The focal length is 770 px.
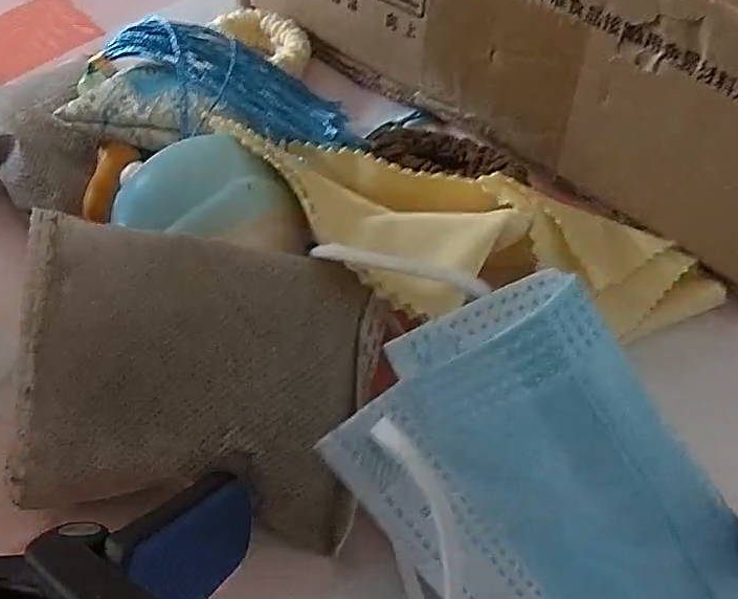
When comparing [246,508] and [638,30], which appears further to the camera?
[638,30]

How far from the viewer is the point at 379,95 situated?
0.270 m

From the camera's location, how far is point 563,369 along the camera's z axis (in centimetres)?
11.7

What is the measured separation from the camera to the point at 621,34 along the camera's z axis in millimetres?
190

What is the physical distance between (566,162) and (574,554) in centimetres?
13.9

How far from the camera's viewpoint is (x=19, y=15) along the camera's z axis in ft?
0.989

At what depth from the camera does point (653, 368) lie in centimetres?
19.9

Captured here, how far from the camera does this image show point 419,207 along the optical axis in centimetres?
19.5

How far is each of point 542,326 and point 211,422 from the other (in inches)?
2.88

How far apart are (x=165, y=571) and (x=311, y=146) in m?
0.128

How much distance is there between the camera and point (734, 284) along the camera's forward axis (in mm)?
211

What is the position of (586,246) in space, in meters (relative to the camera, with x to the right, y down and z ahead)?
(0.057, -0.014, 0.198)

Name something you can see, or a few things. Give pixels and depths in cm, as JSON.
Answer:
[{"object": "blue mask", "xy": [541, 478], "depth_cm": 12.0}]

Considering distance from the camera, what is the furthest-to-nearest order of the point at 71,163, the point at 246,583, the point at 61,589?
the point at 71,163, the point at 246,583, the point at 61,589

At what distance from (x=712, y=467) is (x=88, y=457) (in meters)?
0.147

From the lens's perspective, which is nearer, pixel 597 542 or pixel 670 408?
pixel 597 542

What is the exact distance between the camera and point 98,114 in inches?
8.23

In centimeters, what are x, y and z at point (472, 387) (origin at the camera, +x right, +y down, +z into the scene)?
(1.6, 1.4, 11.9)
